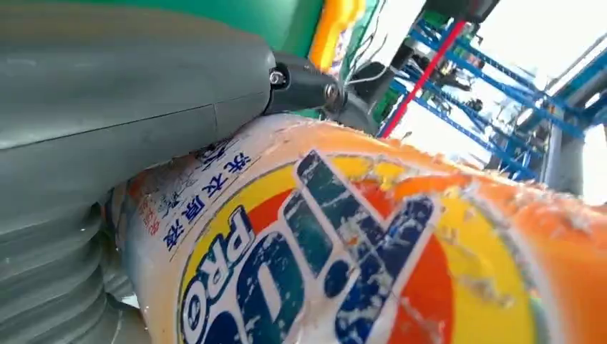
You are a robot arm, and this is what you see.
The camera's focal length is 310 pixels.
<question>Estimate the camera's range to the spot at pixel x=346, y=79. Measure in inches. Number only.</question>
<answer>35.8</answer>
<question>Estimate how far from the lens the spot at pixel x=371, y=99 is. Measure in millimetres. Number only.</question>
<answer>1010</answer>
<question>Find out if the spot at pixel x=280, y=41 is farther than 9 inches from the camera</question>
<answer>Yep</answer>
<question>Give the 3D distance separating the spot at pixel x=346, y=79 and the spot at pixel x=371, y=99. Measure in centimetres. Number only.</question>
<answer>14.4</answer>
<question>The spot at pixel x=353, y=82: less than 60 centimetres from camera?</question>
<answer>Nope</answer>
